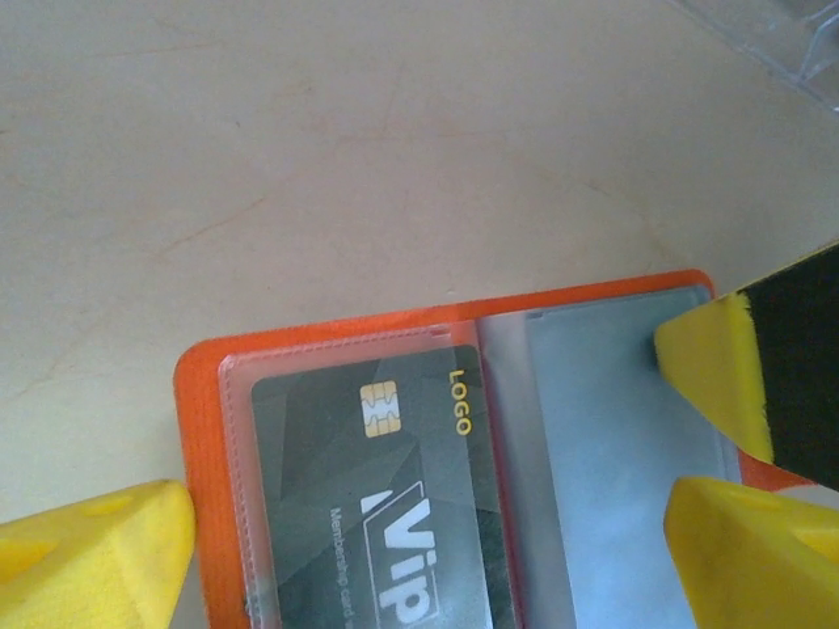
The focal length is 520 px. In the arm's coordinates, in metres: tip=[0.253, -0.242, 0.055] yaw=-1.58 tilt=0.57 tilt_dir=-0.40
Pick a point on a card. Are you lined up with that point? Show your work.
Card: at (380, 484)
Going straight down, the gripper lands at: (409, 483)
Error right in the image ≈ -0.006 m
Error up in the image ≈ 0.001 m
Image right, in the arm's axes = (cos(yaw), sin(yaw)) = (cos(-1.58), sin(-1.58)) = (-0.009, -1.000)
Image up, in the arm's axes = (-sin(yaw), cos(yaw)) = (1.000, -0.009)
Move = error right × image right + error up × image up = -0.006 × (-0.009, -1.000) + 0.001 × (1.000, -0.009) = (0.001, 0.006) m
New position = tip + move = (0.253, -0.242) + (0.001, 0.006) = (0.254, -0.236) m
Length of the move = √(0.001² + 0.006²) = 0.006 m
Lined up (within 0.02 m)? 0.006 < 0.02, so yes
